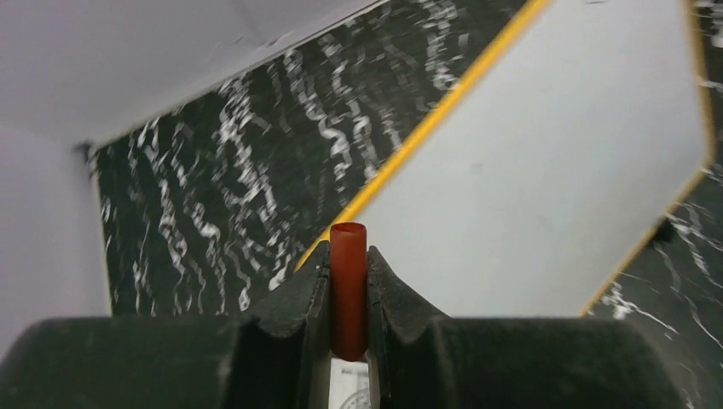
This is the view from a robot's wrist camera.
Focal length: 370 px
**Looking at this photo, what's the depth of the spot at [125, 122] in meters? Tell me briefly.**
The spot at [125, 122] sits about 0.620 m away.

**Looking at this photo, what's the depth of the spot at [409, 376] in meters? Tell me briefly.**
The spot at [409, 376] sits about 0.050 m away.

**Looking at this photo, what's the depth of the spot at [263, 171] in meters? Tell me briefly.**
The spot at [263, 171] sits about 0.528 m away.

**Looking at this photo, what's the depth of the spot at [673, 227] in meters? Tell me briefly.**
The spot at [673, 227] sits about 0.381 m away.

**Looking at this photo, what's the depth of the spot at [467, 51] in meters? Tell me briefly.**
The spot at [467, 51] sits about 0.500 m away.

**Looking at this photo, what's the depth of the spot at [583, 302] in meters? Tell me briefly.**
The spot at [583, 302] sits about 0.348 m away.

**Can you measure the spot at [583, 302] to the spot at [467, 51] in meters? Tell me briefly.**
roughly 0.346 m

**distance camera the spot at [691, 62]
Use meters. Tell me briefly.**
0.299 m from the camera.

